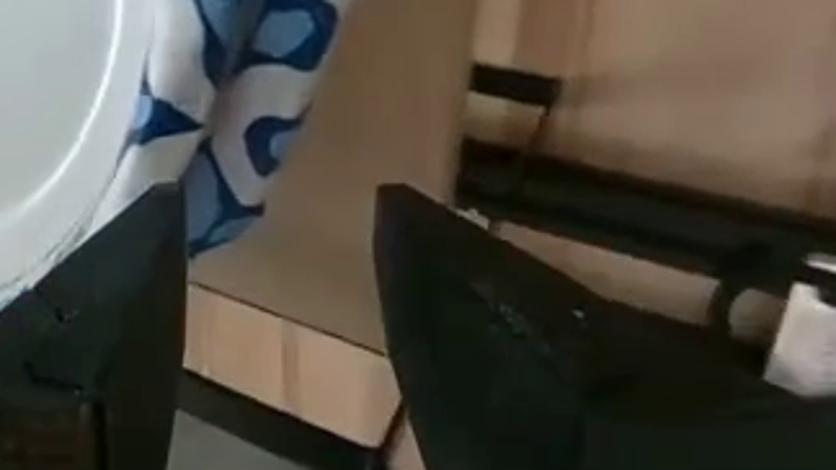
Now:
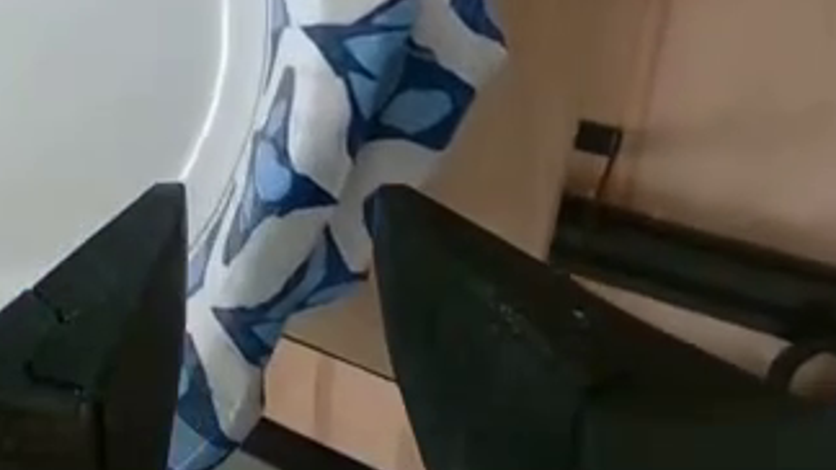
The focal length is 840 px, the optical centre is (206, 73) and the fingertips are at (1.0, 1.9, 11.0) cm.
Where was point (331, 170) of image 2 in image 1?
[189, 93]
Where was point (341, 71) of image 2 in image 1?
out of view
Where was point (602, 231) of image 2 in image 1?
[534, 178]
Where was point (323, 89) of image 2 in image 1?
[177, 12]
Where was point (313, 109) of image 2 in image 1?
[169, 34]
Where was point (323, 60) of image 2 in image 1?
out of view
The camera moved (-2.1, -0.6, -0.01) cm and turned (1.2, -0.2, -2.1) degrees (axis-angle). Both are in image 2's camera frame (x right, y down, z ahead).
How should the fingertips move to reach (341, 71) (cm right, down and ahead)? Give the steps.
Same point in image 1: out of view, so can't triangulate
Estimated depth ≈ 11.0 cm
Right of the camera = (x - centre x) * depth / focal length = (341 - 206) * 11.0 / 840 = 1.8 cm
Down from the camera = (y - centre y) * depth / focal length = (71 - 73) * 11.0 / 840 = 0.0 cm
From the fingertips = (right, down, depth) - fingertips = (1.8, 0.0, 11.0) - (1.0, 1.9, 11.0) = (0.8, -1.9, 0.0) cm
Between the fingers? no
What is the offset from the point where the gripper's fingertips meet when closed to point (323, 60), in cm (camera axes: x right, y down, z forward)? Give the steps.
Same point in image 1: out of view, so can't triangulate
Estimated depth ≈ 11.0 cm
Right of the camera = (x - centre x) * depth / focal length = (323 - 206) * 11.0 / 840 = 1.5 cm
Down from the camera = (y - centre y) * depth / focal length = (60 - 73) * 11.0 / 840 = -0.2 cm
From the fingertips = (right, down, depth) - fingertips = (1.5, -0.2, 11.0) - (1.0, 1.9, 11.0) = (0.5, -2.1, 0.0) cm
Between the fingers? no
